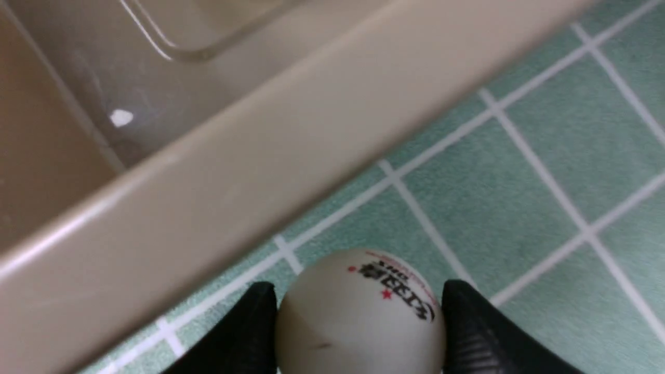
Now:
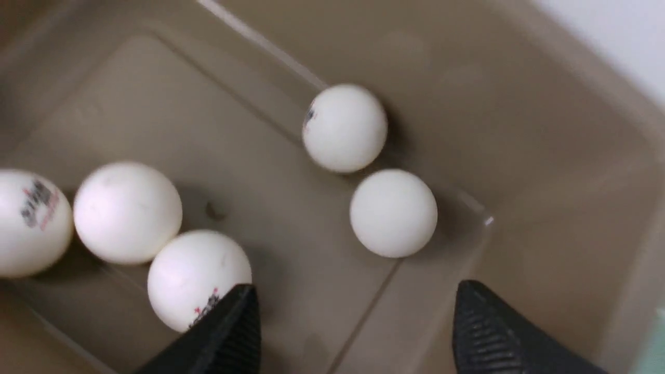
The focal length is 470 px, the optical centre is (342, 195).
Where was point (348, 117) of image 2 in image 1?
out of view
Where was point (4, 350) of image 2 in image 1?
out of view
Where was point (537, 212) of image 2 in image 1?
out of view
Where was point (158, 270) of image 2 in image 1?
out of view
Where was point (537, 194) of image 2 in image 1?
out of view
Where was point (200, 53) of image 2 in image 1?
out of view
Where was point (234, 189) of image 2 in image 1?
out of view
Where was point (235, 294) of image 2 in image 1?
on the gripper
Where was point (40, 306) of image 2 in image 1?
out of view
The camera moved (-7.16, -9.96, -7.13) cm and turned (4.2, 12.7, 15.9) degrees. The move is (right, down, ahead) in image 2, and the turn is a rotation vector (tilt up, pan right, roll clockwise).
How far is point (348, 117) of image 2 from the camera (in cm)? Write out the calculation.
Match in image 1: out of view, so can't triangulate
Depth ~ 20.1 cm
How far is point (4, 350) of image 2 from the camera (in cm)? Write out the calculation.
Match in image 1: out of view, so can't triangulate
Depth ~ 15.6 cm
